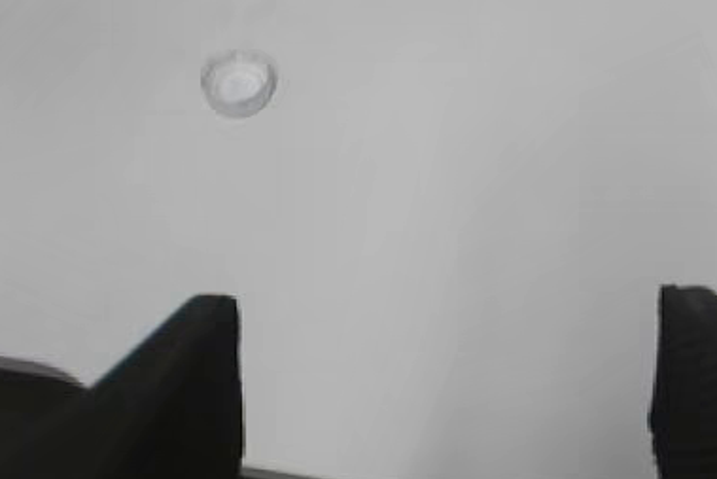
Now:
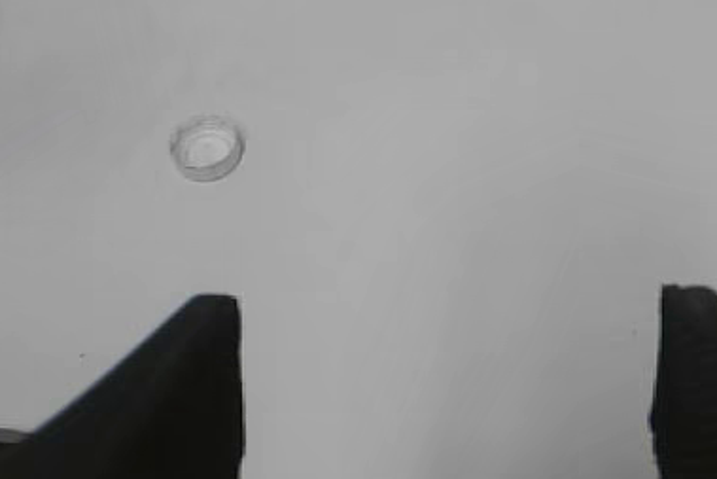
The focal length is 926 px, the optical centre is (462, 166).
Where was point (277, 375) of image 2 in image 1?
[295, 321]
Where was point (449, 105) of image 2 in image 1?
[487, 55]
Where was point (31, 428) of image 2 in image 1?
[47, 356]
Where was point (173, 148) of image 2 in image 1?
[203, 81]
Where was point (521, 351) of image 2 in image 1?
[543, 314]
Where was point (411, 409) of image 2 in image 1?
[428, 365]
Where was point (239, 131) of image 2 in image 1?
[271, 68]
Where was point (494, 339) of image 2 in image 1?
[517, 301]
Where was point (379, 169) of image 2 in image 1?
[410, 117]
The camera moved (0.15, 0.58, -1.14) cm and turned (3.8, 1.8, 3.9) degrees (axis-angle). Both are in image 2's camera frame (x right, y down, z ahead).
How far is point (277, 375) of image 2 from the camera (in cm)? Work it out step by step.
Same point in image 1: (295, 321)
Lens distortion: small
Corrected for the turn = (295, 321) rotated by (-3.8, -1.8, -3.9) degrees = (276, 398)
Parallax in y = 398 - 375 = 23 px
Pixels from centre = 398 - 166 = 232 px
Depth = (focal length · move down - pixels from centre · move ahead) / parallax = (926 · 0.58 - 232 · (-1.14)) / 23 = (537.08 - (-264.48)) / 23 = 801.56 / 23 = 34.9 cm
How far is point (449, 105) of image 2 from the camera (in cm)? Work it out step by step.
Same point in image 1: (487, 55)
Lens distortion: small
Corrected for the turn = (487, 55) rotated by (-3.8, -1.8, -3.9) degrees = (452, 116)
Parallax in y = 116 - 105 = 11 px
Pixels from centre = 116 - 166 = -50 px
Depth = (focal length · move down - pixels from centre · move ahead) / parallax = (926 · 0.58 - (-50) · (-1.14)) / 11 = (537.08 - 57) / 11 = 480.08 / 11 = 43.6 cm
